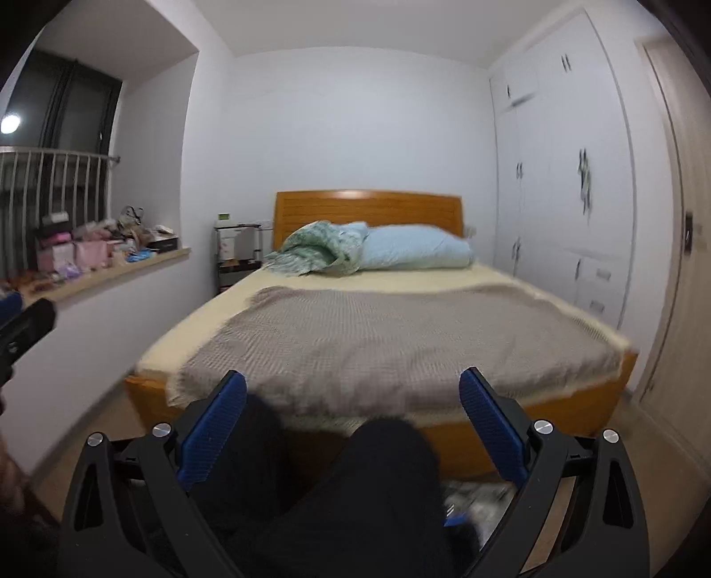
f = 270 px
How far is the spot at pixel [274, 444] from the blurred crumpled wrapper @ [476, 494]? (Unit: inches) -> around 19.8 inches
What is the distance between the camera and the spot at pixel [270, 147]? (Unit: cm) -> around 218.2 centimetres
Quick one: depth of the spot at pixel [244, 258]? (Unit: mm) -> around 2270 millimetres
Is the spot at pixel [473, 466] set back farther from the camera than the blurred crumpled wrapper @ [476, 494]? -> yes
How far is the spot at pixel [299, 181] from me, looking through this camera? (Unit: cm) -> around 229.2 centimetres
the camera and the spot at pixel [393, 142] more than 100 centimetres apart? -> yes
